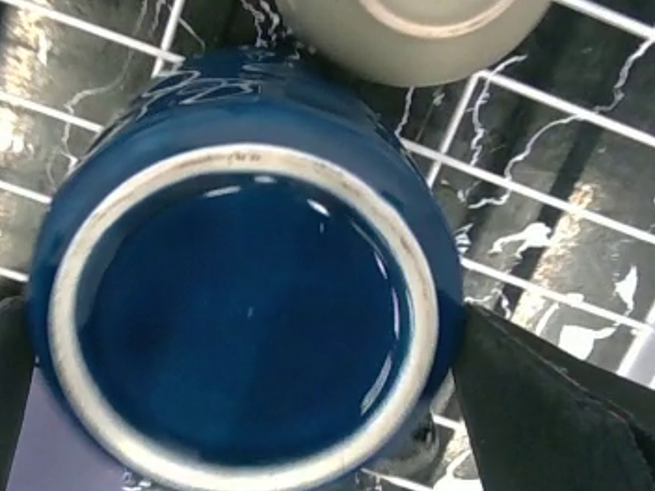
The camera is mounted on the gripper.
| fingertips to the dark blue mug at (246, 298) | 1.8 cm. |
